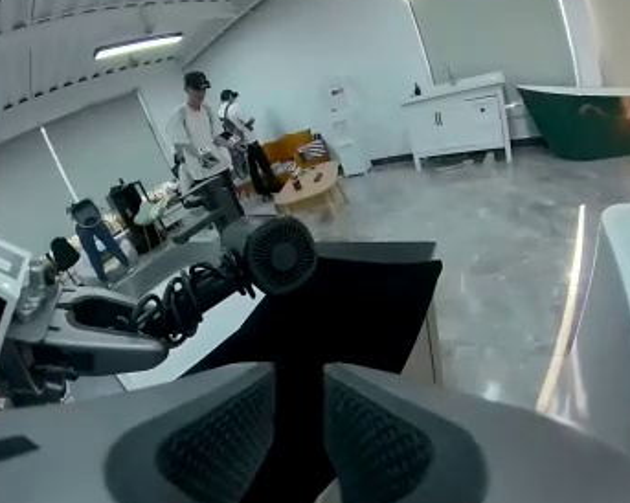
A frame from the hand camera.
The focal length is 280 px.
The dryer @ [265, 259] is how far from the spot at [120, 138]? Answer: Around 5.15 meters.
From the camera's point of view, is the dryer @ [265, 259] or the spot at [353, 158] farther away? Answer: My answer is the spot at [353, 158].
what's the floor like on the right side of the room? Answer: It's a shiny grey floor that looks like polished concrete.
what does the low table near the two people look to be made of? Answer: It looks like it's made of light-coloured wood.
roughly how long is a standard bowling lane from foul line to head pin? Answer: It's 60 feet, or about 18.3 metres.
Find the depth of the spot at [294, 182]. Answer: About 2.13 meters from the camera.
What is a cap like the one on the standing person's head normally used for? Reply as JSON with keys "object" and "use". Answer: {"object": "cap", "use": "worn on the head to shade the face from the sun"}
